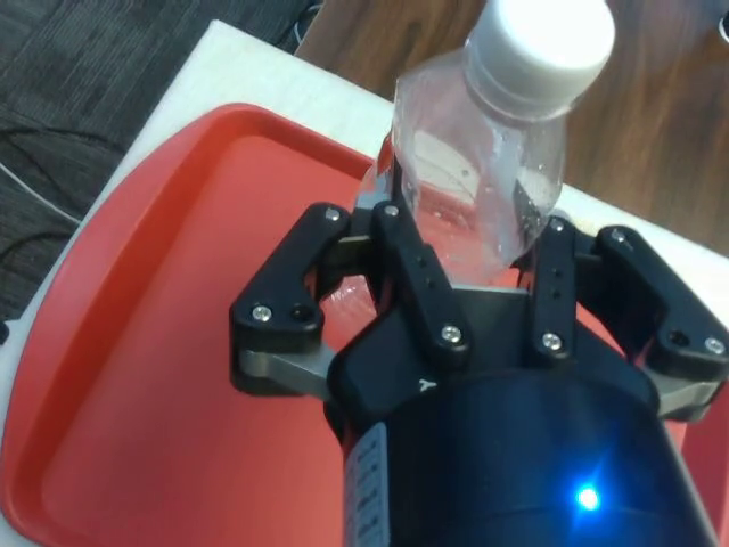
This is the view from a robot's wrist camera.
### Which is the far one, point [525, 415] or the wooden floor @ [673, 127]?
the wooden floor @ [673, 127]

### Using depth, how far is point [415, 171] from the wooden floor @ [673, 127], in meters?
approx. 0.407 m

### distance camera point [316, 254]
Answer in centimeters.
approx. 17.1 cm

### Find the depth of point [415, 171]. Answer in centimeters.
approx. 19.8 cm

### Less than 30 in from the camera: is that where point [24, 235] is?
no

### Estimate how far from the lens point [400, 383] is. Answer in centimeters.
approx. 13.8 cm

